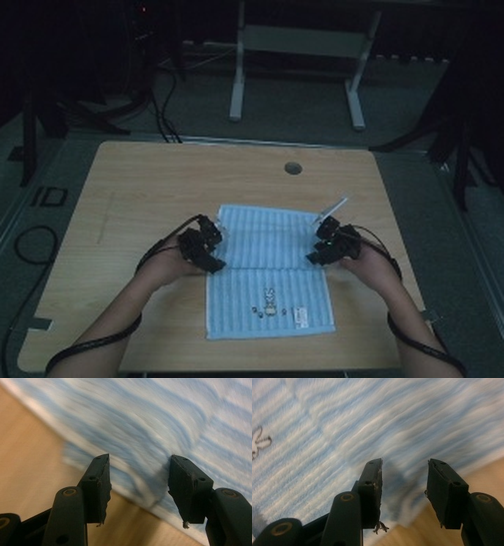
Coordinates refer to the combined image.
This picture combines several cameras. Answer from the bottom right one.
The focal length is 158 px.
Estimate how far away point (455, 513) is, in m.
0.074
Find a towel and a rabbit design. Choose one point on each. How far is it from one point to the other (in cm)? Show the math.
Towel: pixel (381, 421), depth ≈ 13.4 cm
Rabbit design: pixel (252, 445), depth ≈ 13.5 cm
Gap across the image ≈ 11.3 cm
Depth gap = 13.5 - 13.4 = 0.1 cm
Straight-line distance = sqrt(gap across the image^2 + depth gap^2) = sqrt(11.3^2 + 0.1^2) = 11.3 cm
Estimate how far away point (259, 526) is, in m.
0.131
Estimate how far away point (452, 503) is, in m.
0.073
